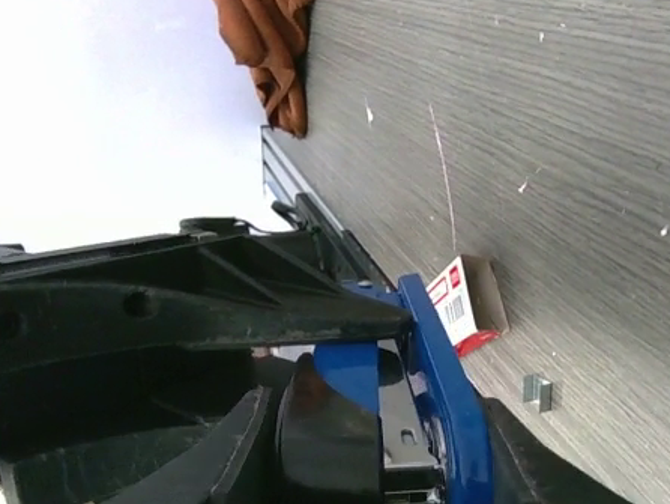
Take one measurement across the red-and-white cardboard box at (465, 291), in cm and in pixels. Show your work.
Physical size: about 4.2 cm
Opposite edges: (451, 263), (490, 341)
Size in the image = sqrt((490 - 451)^2 + (341 - 263)^2) = 87 px
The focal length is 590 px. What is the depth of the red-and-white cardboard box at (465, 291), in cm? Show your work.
Distance from the camera = focal length * physical size / size in the image = 590 * 4.2 / 87 = 28.5 cm
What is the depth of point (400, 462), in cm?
12.4
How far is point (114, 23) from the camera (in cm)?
62.6
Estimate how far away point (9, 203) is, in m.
0.688
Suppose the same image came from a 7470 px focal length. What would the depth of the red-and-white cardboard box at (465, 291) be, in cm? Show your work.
Distance from the camera = focal length * physical size / size in the image = 7470 * 4.2 / 87 = 360.6 cm
